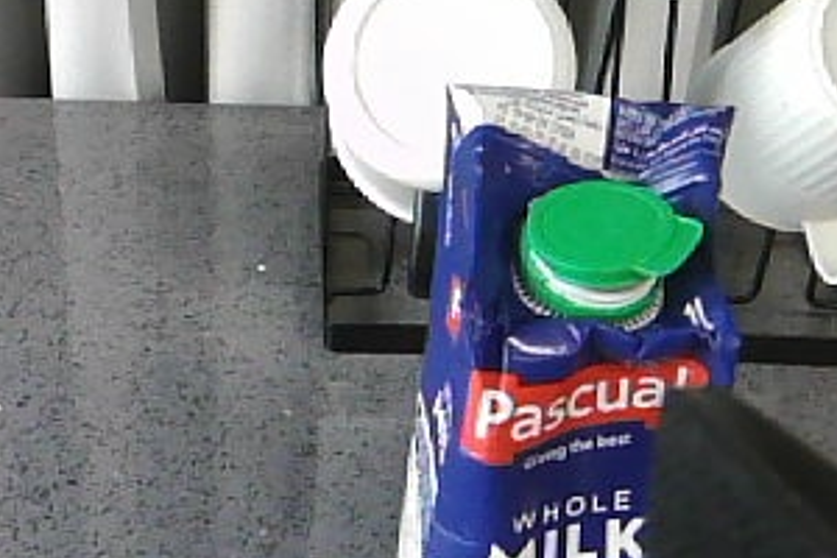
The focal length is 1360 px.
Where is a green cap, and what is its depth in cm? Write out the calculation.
Location: (598, 241)
Endpoints: (555, 312), (640, 184)
Size in pixels = √((640 − 555)² + (312 − 184)²) = 154 px
True size ≈ 3.3 cm
Distance from the camera = focal length × true size / size in pixels = 1360 × 3.3 / 154 = 29.1 cm
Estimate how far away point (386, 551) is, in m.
0.458
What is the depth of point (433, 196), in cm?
47.5
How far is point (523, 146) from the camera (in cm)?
30.0
